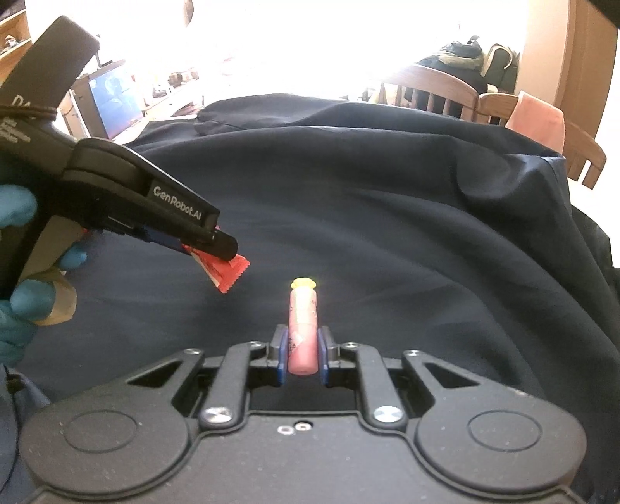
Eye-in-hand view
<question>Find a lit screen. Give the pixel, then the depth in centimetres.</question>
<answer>(x=112, y=101), 153.9 cm</answer>
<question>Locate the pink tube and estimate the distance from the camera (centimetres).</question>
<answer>(x=303, y=330), 13.2 cm</answer>
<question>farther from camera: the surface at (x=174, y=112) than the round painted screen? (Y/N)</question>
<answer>I'd need a view that shows the round painted screen, and this one doesn't.</answer>
